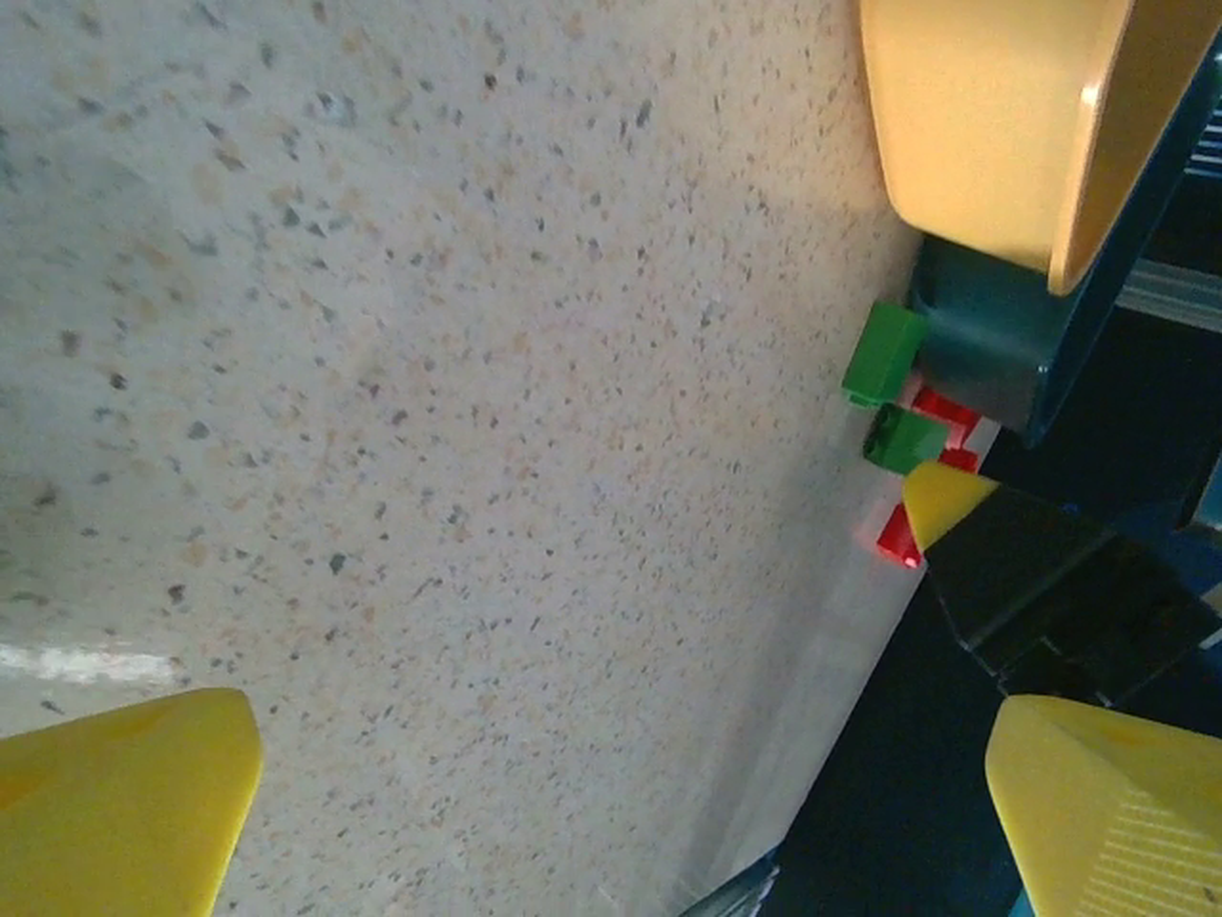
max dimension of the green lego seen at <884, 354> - 4 cm
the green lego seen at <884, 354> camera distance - 30 cm
